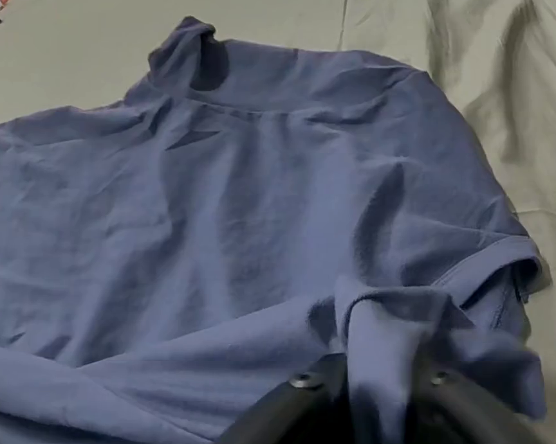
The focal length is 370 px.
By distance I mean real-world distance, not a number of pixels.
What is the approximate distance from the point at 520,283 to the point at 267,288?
0.13 meters

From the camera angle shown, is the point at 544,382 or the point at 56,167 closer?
the point at 544,382

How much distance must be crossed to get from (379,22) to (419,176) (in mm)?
213

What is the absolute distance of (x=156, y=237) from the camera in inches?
8.51

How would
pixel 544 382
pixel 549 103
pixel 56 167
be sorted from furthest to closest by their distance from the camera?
pixel 56 167
pixel 549 103
pixel 544 382

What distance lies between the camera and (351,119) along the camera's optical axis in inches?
9.11

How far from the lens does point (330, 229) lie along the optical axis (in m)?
0.19

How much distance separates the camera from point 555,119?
212mm

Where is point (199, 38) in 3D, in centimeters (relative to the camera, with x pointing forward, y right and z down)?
(26.0, -6.7, -13.7)

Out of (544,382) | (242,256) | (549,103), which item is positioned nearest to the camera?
(544,382)

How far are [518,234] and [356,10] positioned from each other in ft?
0.97

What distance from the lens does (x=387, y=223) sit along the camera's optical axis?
18.1 cm

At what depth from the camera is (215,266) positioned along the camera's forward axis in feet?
0.66

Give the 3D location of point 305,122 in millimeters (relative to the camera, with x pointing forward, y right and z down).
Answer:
(237, 17, -66)

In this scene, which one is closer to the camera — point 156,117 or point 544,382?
point 544,382

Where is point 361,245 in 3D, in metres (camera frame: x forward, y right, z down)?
(0.176, 0.041, 0.012)

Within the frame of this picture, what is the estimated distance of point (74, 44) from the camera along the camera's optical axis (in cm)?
41.7

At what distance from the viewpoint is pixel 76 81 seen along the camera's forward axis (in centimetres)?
34.9

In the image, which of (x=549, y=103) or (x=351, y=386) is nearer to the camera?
(x=351, y=386)

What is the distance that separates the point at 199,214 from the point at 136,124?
0.10 meters

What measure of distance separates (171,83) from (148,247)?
4.85 inches

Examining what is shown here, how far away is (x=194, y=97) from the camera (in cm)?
25.2

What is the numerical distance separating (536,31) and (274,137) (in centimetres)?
30.4
